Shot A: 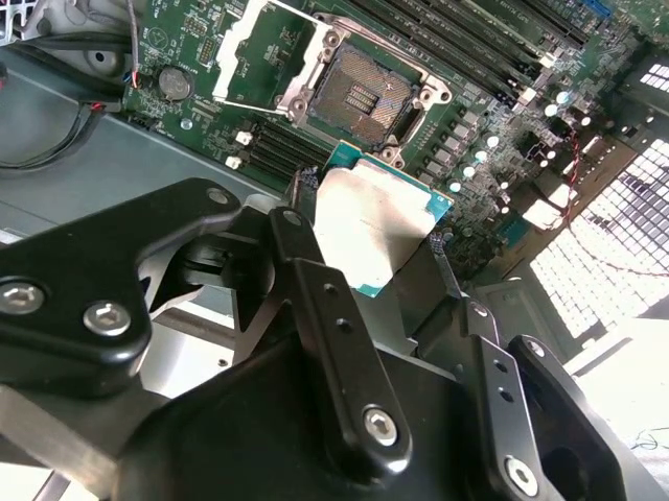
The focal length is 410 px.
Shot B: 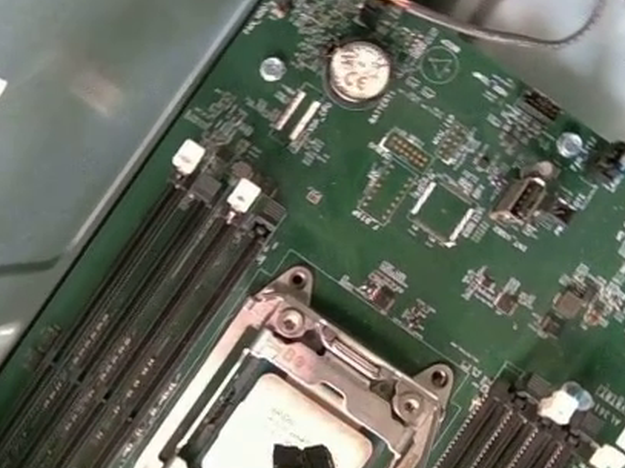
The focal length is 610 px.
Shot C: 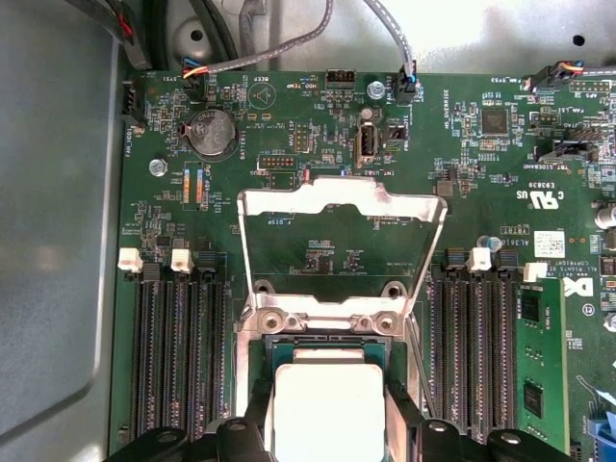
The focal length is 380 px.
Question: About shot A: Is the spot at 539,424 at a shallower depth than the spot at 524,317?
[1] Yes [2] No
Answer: 1

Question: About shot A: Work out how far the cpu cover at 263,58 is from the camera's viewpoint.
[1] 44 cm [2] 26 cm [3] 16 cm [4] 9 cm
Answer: 2

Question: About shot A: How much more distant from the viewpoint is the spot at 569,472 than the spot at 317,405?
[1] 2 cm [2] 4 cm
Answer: 1

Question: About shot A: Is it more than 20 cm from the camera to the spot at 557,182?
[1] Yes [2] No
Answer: 1

